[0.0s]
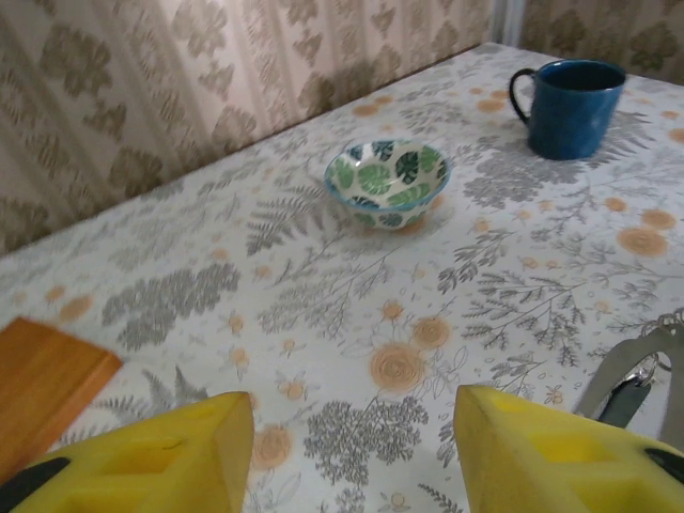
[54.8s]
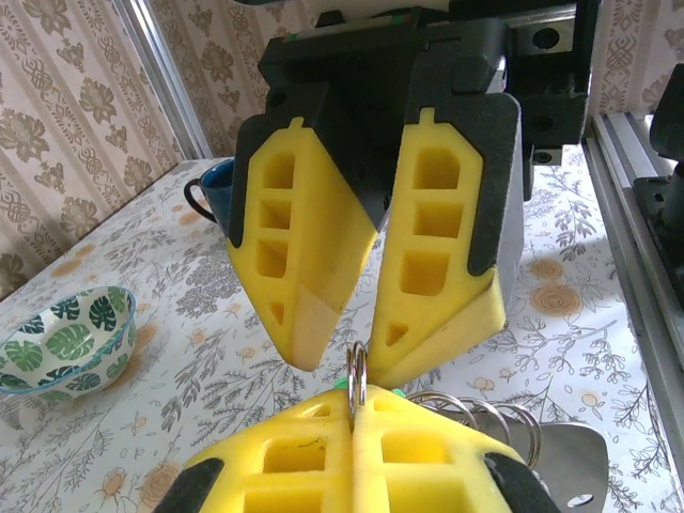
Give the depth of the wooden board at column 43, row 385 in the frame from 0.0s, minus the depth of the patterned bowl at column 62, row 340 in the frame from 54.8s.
-8.4cm

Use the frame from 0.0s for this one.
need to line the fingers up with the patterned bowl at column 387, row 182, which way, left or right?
right

